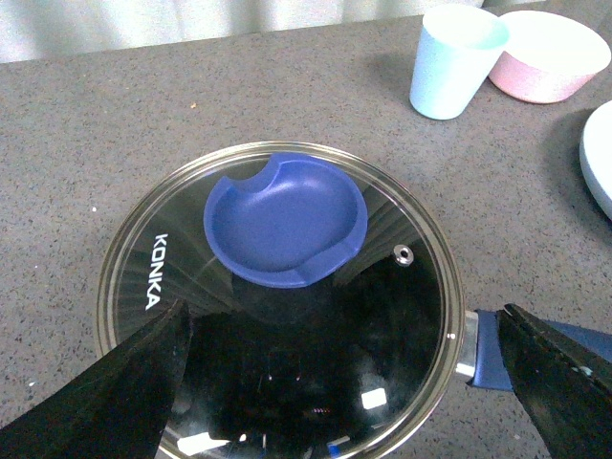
**Question:** The blue knob @ (285, 221) less wide than 3 centimeters?
A) No
B) Yes
**Answer:** A) No

